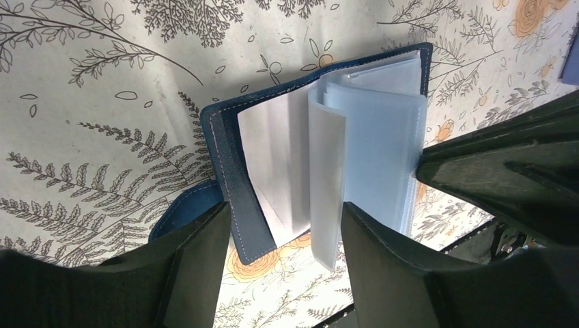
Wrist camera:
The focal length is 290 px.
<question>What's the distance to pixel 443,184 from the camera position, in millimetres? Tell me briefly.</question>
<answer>Seen from the camera, pixel 443,184 lies at a depth of 135 millimetres.</answer>
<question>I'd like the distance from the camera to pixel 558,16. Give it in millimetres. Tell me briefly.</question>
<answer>Along the camera's viewing axis, pixel 558,16 is 254 millimetres out.</answer>
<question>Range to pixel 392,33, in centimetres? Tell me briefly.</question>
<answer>Pixel 392,33 sits 18.1 centimetres from the camera.</answer>
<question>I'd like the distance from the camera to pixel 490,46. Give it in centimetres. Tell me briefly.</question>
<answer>From the viewpoint of this photo, pixel 490,46 is 22.9 centimetres away.</answer>
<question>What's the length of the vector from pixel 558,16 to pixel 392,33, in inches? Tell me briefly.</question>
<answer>The distance of pixel 558,16 from pixel 392,33 is about 7.5 inches.</answer>
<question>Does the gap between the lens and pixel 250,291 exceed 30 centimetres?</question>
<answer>no</answer>
